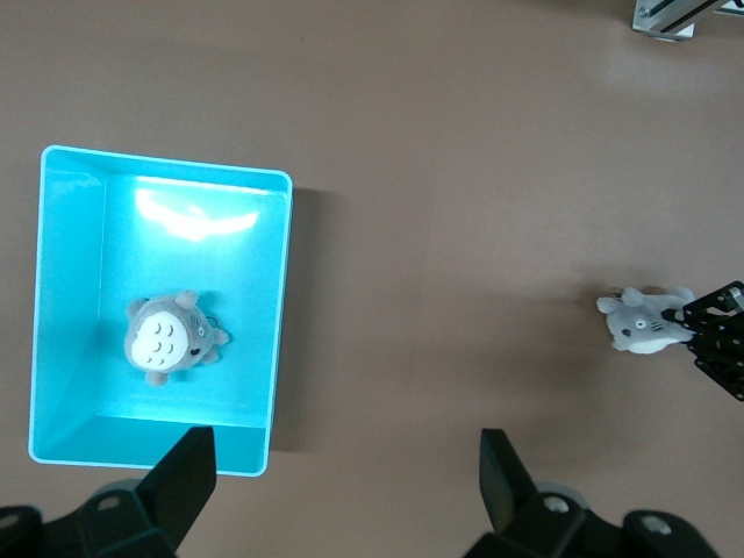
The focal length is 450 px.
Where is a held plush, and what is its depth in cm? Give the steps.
Location: (632, 321)
Edge pixels: (645, 293), (645, 353)
Span in pixels = 353 - 293 = 60 px
Real span ≈ 7.2 cm
Distance from the camera = focal length * real span / span in pixels = 450 * 7.2 / 60 = 54.0 cm
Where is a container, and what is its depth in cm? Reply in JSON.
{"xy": [76, 291], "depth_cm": 50.0}
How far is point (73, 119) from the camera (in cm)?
52.3
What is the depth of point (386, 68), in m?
0.546
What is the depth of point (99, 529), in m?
0.095
